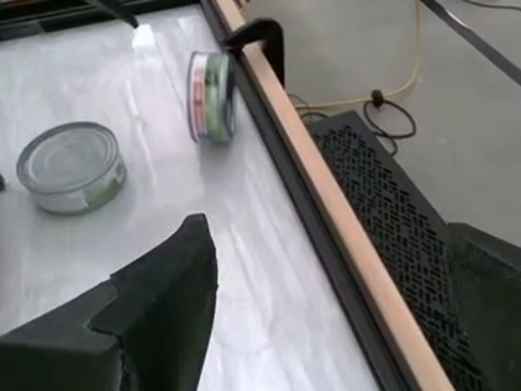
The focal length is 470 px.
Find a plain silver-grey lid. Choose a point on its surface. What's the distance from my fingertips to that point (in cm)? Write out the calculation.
Where the fingertips would meet: at (335, 238), depth ≈ 10.9 cm
Plain silver-grey lid: at (72, 167), depth ≈ 40.6 cm
Ahead = object depth - fingertip depth = 40.6 - 10.9 = 29.7 cm
Right of the fingertips ≈ -19.8 cm
Down from the fingertips ≈ -1.1 cm
Straight-line distance = √(ahead² + right² + down²) = √(29.7² + (-19.8)² + (-1.1)²) = 35.7 cm
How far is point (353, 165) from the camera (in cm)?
82.4
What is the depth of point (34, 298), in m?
0.355
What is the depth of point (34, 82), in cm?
53.9
